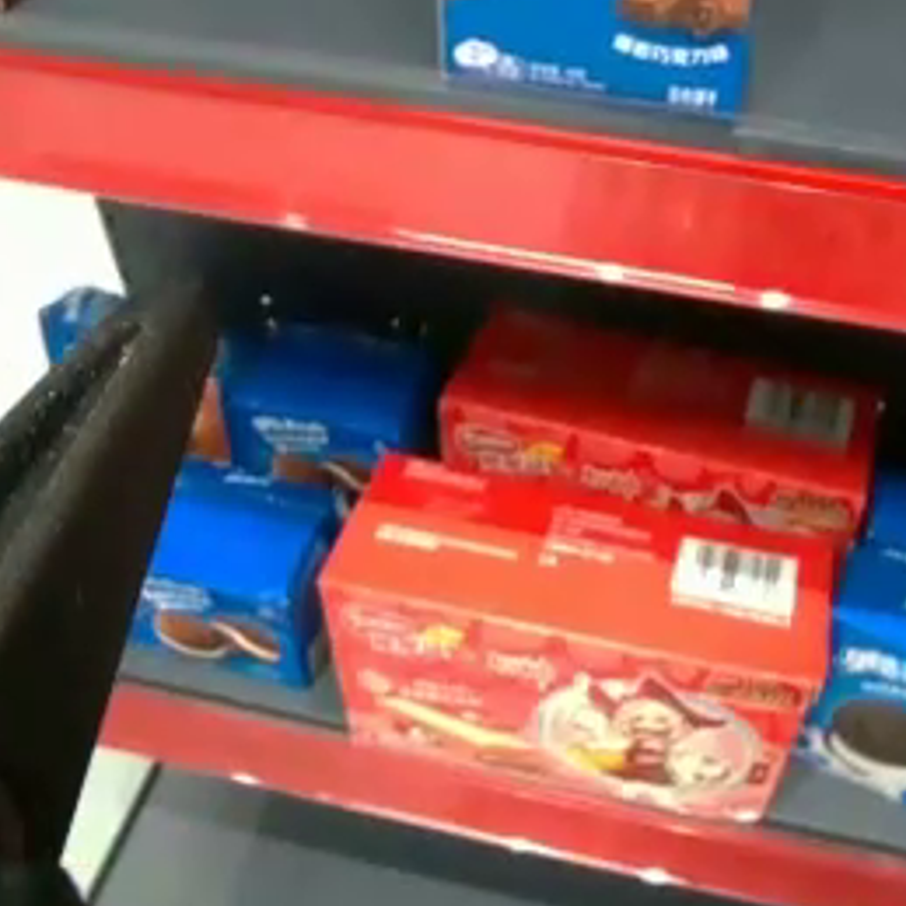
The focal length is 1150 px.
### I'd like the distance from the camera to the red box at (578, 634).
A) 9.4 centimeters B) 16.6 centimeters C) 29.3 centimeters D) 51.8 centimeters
D

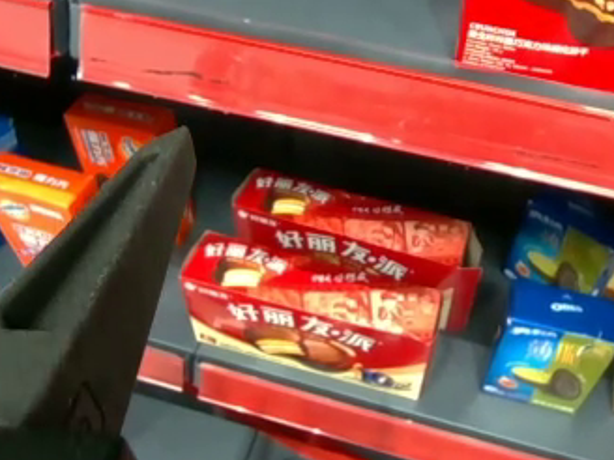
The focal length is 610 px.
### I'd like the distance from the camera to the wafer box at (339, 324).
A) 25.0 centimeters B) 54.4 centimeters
B

